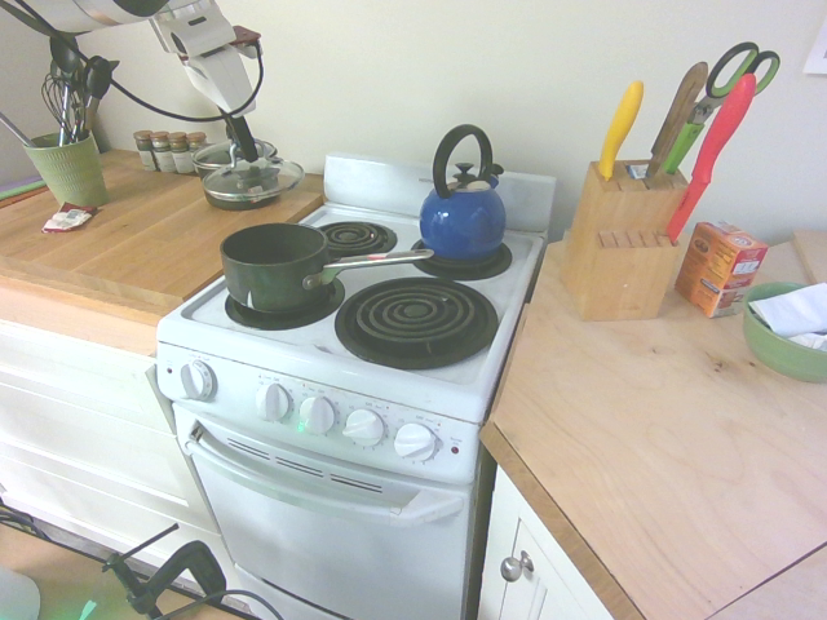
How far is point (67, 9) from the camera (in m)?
0.532
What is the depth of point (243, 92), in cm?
63.1
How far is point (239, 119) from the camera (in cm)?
72.3
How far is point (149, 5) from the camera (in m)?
0.538
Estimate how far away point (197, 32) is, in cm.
58.6
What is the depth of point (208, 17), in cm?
60.1
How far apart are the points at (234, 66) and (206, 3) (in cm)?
8.6
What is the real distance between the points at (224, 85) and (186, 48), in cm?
5.4
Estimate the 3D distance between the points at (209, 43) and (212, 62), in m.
0.021
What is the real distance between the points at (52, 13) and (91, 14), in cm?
4.4
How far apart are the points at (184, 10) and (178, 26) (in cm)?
2.4
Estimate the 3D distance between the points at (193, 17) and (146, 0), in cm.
7.8
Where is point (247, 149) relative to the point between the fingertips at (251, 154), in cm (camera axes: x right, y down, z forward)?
0.0, -0.3, -1.7
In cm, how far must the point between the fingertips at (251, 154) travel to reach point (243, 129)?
4.6
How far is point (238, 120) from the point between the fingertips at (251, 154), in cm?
6.2
